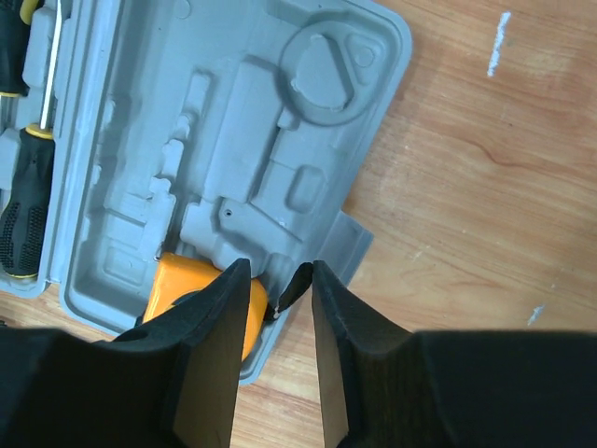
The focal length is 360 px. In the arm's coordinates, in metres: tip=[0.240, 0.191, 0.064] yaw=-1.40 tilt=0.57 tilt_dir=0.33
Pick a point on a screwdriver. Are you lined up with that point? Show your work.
Screwdriver: pixel (23, 218)
Going straight down, the gripper lands at: (290, 238)
Gap right in the image ≈ -0.134 m
Gap up in the image ≈ 0.010 m
Image right, in the arm's axes = (cos(yaw), sin(yaw)) = (cos(-1.40), sin(-1.40)) = (0.170, -0.985)
Image up, in the arm's axes = (-sin(yaw), cos(yaw)) = (0.985, 0.170)
Move = gap right × image right + gap up × image up = -0.134 × (0.170, -0.985) + 0.010 × (0.985, 0.170) = (-0.013, 0.134) m
Goal = tip + move = (0.240, 0.191) + (-0.013, 0.134) = (0.227, 0.325) m
Distance to move = √((-0.013)² + 0.134²) = 0.135 m
Lined up (within 0.02 m)? 0.135 ≥ 0.02, so no
